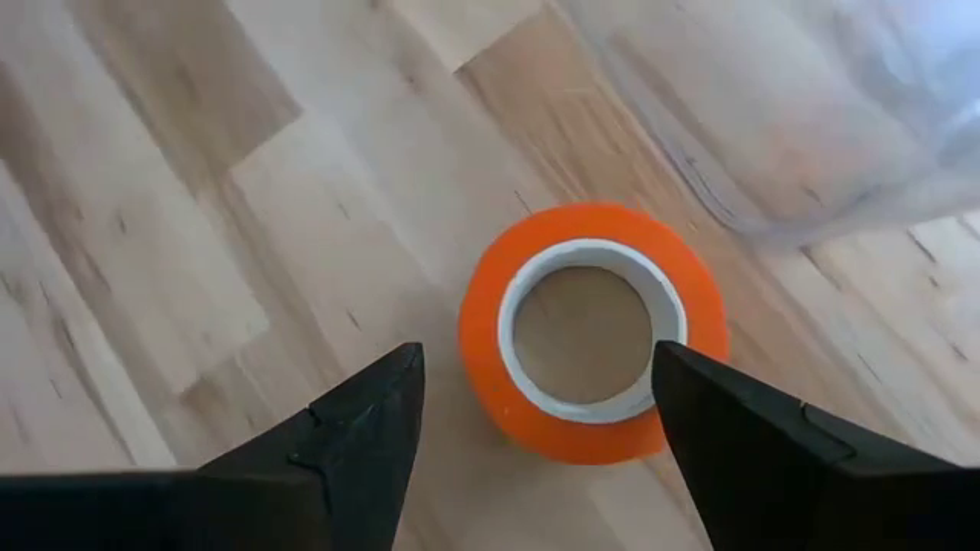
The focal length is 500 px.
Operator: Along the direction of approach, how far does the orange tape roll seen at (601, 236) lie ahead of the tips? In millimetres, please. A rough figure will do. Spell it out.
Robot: Fourteen millimetres.
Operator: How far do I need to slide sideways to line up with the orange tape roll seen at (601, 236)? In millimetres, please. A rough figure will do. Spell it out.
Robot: Right by thirteen millimetres.
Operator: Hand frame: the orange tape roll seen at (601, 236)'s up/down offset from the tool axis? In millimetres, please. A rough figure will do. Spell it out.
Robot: Up by twenty-four millimetres.
